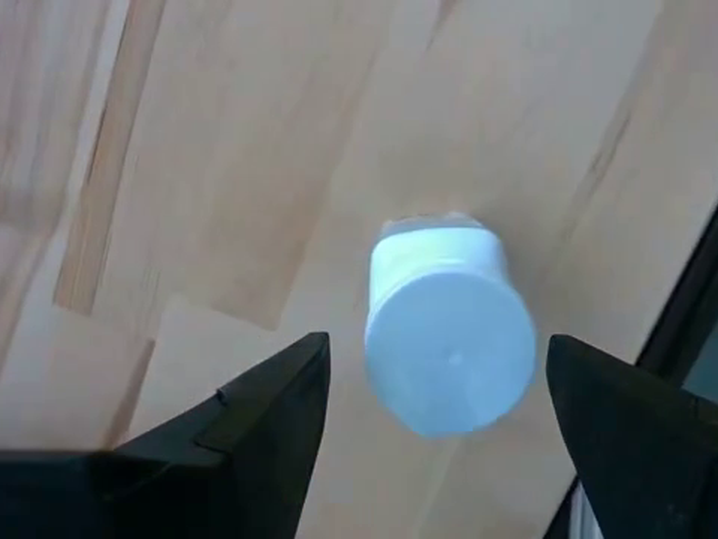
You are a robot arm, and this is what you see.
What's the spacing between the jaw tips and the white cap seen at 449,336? 5mm.
